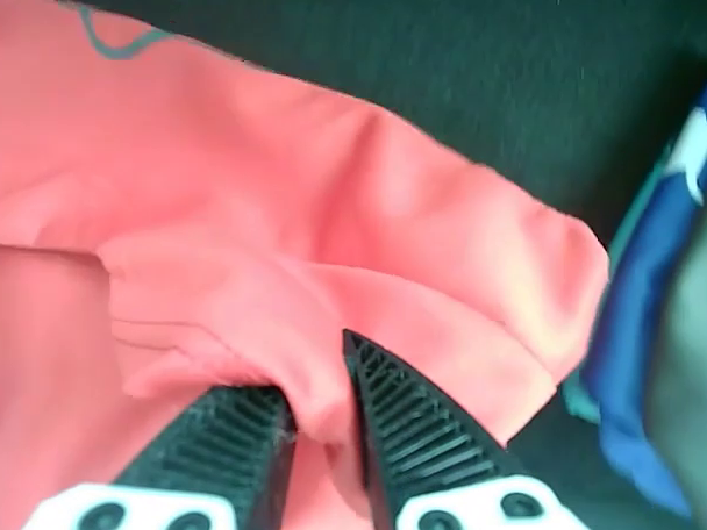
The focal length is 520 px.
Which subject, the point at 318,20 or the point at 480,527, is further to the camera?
the point at 318,20

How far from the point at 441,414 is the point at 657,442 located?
9.9 cm

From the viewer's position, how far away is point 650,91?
0.643ft

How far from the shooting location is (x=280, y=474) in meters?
0.10

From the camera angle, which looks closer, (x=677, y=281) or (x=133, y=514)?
(x=133, y=514)

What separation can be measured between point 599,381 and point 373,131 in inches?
4.32

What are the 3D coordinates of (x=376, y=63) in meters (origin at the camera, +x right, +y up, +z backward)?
(0.008, 0.073, -0.191)

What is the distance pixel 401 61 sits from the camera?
7.54 inches

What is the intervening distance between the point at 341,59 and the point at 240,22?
1.48 inches

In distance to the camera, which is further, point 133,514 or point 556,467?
point 556,467

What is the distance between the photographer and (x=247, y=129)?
16.0 centimetres

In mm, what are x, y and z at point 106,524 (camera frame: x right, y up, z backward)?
(-34, -36, -73)

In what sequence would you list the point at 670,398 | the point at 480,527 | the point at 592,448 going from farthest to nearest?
the point at 592,448, the point at 670,398, the point at 480,527

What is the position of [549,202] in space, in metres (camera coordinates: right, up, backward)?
(0.075, 0.024, -0.201)

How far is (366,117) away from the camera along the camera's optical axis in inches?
6.52

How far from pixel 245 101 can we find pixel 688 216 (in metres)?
0.14

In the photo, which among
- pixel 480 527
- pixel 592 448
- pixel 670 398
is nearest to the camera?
pixel 480 527

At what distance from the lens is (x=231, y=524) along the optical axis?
73 mm

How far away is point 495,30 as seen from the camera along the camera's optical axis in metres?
0.19

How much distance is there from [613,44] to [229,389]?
18.4 cm

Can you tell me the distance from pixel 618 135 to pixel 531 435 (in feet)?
0.40

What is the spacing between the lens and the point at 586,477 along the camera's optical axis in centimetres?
21.6

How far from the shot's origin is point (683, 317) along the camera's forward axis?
15.3 cm
